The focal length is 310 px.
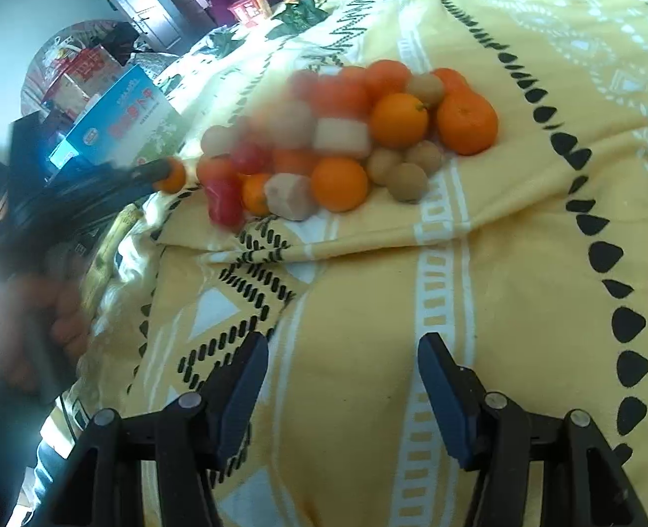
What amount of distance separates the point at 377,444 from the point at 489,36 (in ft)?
1.229

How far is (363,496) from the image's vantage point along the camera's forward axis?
0.330 feet

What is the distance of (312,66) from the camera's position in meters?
0.304

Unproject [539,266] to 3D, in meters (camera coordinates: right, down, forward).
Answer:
(0.097, 0.001, 0.115)

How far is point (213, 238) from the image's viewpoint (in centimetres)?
23.3

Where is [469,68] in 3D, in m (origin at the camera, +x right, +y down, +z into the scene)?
(0.120, -0.164, 0.199)

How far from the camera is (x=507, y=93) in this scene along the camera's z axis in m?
0.168

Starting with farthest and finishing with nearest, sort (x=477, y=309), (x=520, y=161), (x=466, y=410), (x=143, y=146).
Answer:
1. (x=143, y=146)
2. (x=520, y=161)
3. (x=477, y=309)
4. (x=466, y=410)

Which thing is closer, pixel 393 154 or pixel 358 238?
pixel 358 238

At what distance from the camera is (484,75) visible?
0.614 feet

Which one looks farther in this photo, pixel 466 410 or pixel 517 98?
pixel 517 98

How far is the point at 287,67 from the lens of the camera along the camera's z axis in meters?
0.362

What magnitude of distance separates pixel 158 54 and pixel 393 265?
235.5cm

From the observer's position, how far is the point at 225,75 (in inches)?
18.16

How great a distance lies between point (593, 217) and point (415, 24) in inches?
14.16

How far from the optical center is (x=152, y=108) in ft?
1.198

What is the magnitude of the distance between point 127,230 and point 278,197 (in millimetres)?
253

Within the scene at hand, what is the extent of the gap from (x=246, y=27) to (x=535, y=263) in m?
1.088

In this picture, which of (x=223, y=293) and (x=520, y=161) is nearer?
(x=520, y=161)

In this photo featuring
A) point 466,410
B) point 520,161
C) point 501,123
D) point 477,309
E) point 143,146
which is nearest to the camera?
point 466,410

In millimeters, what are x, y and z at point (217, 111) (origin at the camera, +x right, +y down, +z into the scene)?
(-154, -216, 381)

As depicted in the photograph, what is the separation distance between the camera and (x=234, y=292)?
0.188 meters

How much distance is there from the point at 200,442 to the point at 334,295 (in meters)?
0.101
